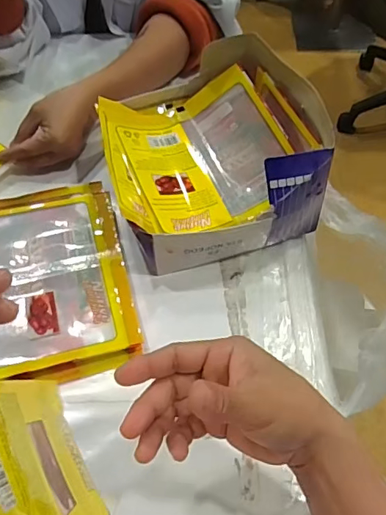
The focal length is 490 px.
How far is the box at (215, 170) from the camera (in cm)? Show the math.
Endpoints: (111, 182), (330, 118)
Real size ≈ 23.4 cm
Size in pixels = √((330 − 111)² + (182 − 118)²) = 228 px
Distance from the camera = focal length × real size ÷ size in pixels = 490 × 23.4 ÷ 228 = 50.3 cm
